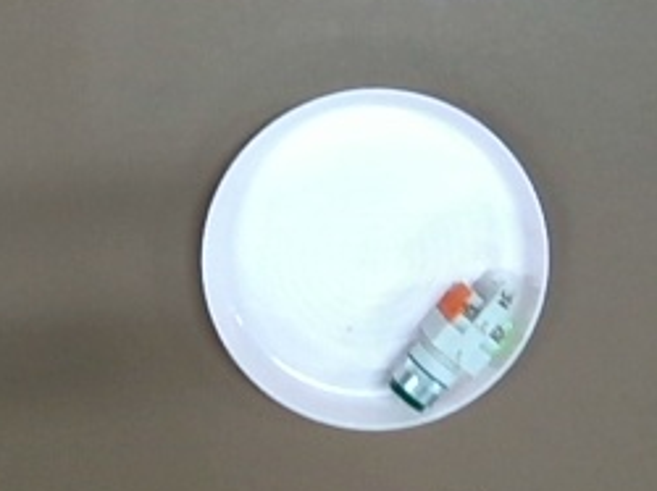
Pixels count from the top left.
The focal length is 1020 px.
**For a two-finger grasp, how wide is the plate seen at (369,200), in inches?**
7.2 in

